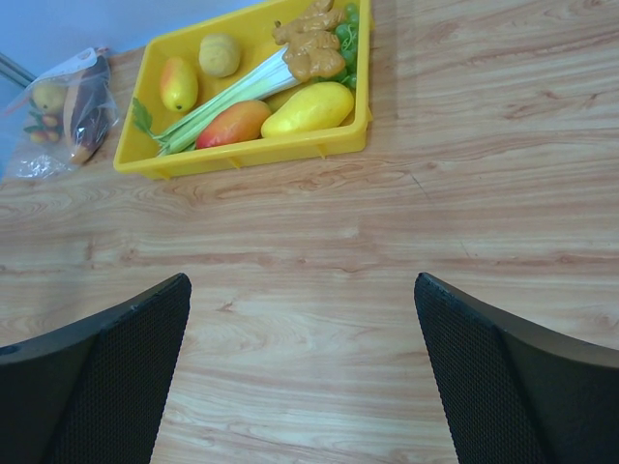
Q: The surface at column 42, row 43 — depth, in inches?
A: 30.2 in
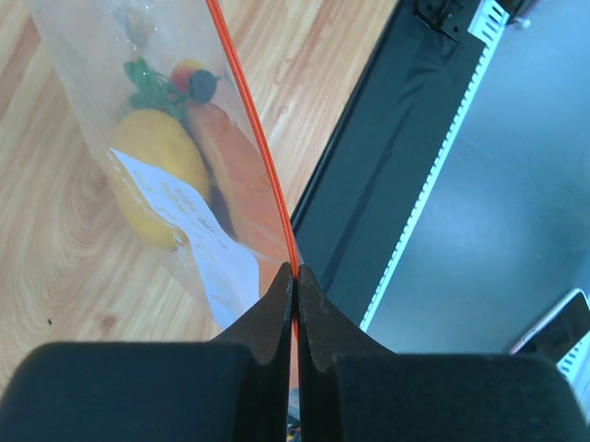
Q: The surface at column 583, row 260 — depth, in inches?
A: 21.4 in
